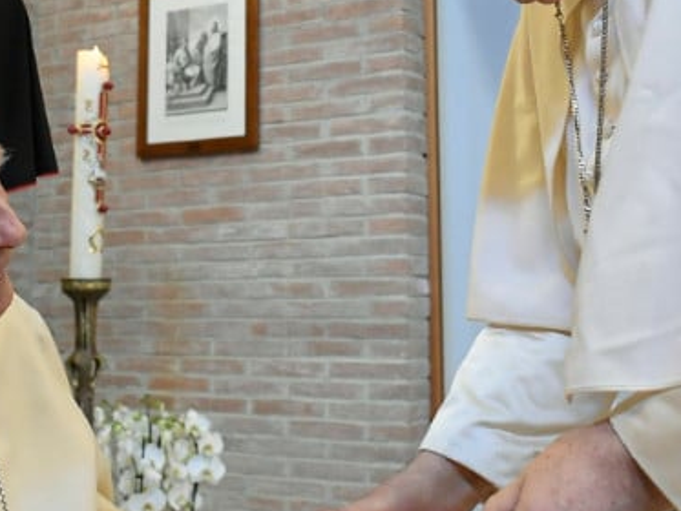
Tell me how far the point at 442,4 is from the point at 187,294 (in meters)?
1.73

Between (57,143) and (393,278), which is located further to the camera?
(57,143)

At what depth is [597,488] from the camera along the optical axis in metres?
1.15

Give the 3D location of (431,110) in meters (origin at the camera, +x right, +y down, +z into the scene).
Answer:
(0.38, -0.61, 5.10)

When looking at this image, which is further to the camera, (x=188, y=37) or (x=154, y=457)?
(x=188, y=37)

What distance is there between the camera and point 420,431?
4992 millimetres

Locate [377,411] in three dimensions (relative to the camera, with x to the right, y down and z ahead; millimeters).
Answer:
(148, 623, 5022)

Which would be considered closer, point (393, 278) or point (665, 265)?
point (665, 265)

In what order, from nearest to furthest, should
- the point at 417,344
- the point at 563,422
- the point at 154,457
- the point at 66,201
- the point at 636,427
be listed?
the point at 636,427 → the point at 563,422 → the point at 154,457 → the point at 417,344 → the point at 66,201

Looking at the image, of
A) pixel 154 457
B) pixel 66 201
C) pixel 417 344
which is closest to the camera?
pixel 154 457

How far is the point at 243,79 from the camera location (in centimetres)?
543

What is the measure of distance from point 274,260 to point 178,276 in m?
0.54

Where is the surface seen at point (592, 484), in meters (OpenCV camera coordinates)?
(0.23, 0.21, 1.15)

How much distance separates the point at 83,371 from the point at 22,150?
1.43 metres

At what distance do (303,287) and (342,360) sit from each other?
0.36m

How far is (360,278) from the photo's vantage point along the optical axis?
16.6 ft

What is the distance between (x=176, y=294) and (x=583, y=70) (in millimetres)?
4219

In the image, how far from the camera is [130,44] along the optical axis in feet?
19.3

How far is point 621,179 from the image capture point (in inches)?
47.7

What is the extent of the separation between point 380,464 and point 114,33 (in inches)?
97.3

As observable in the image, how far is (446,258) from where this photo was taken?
515cm

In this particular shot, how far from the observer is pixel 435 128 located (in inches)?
201

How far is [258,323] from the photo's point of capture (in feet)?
17.6
